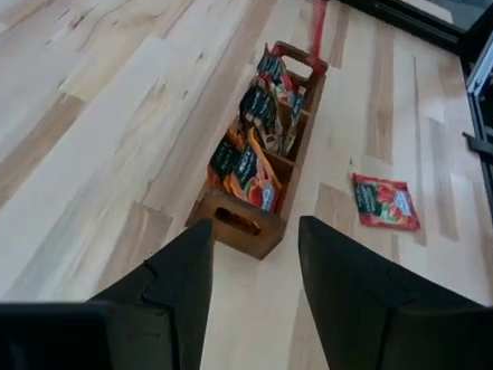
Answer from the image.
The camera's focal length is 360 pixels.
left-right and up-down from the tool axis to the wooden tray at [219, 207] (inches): 0.6 left, then 2.8 down
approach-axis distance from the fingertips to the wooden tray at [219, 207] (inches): 6.6
